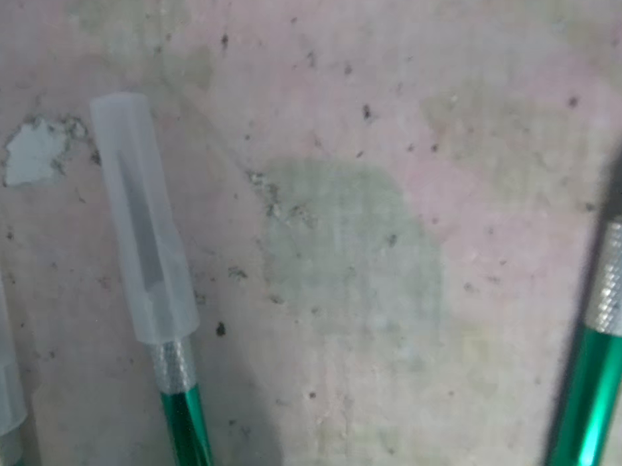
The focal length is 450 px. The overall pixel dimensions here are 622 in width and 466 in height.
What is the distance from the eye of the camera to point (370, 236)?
0.301 ft

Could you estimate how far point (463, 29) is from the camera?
8.9 cm

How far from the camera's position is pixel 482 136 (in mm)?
94

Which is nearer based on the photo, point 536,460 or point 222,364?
point 222,364

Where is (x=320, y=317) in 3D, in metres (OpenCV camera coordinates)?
(0.001, 0.016, 0.092)

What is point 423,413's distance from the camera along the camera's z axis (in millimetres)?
102

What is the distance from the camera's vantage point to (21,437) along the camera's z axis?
0.260ft

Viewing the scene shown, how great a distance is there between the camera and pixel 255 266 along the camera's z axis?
0.087 metres

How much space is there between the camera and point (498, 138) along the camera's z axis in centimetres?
9.5

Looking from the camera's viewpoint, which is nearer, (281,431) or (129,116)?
(129,116)

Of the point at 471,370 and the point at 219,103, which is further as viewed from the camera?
the point at 471,370

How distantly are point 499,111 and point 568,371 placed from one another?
0.053 metres

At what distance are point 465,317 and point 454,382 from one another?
1.3 cm

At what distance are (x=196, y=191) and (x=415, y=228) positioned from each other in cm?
4.2

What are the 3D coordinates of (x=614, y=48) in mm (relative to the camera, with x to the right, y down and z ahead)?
(50, -30, 96)

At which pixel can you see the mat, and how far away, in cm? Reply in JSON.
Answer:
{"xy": [395, 3], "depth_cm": 8.5}

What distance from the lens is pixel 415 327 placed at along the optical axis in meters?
0.098

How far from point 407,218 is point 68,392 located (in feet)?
0.245
